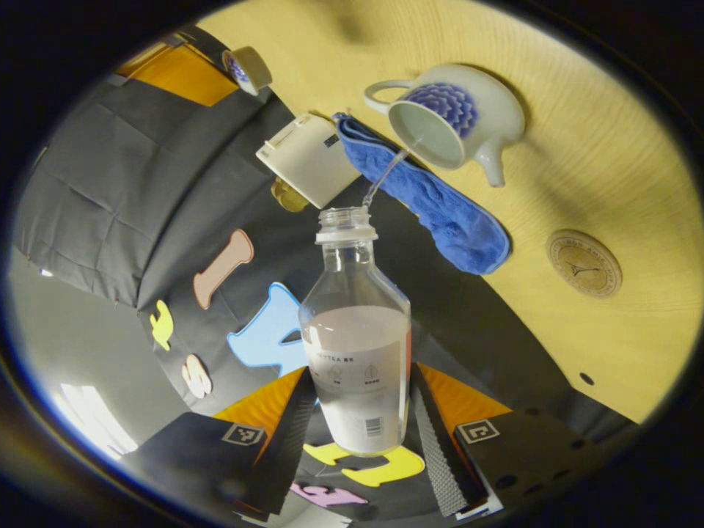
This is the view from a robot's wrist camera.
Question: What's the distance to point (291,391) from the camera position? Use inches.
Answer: 4

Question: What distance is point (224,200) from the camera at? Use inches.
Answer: 21

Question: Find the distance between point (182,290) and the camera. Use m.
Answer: 0.70

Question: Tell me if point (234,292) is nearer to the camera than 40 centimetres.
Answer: No

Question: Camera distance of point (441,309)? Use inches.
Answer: 21

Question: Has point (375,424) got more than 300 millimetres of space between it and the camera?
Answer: No

